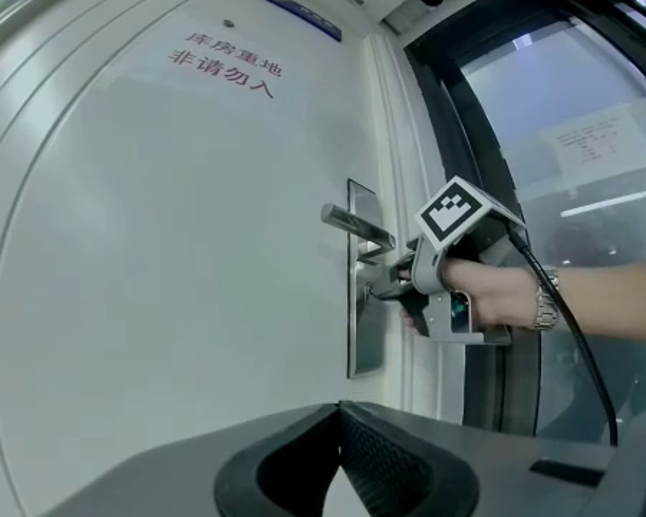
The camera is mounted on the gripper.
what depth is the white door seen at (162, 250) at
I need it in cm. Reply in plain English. Looking through the camera, the white door seen at (162, 250) is about 20 centimeters away.
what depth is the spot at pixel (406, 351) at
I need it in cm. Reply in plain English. Looking through the camera, the spot at pixel (406, 351) is about 32 centimeters away.
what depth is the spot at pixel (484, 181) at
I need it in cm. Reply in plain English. Looking through the camera, the spot at pixel (484, 181) is about 62 centimeters away.
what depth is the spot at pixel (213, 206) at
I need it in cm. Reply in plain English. Looking through the camera, the spot at pixel (213, 206) is about 24 centimeters away.
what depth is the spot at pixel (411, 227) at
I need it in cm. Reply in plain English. Looking through the camera, the spot at pixel (411, 227) is about 40 centimeters away.
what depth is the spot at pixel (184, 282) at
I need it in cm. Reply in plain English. Looking through the camera, the spot at pixel (184, 282) is about 20 centimeters away.
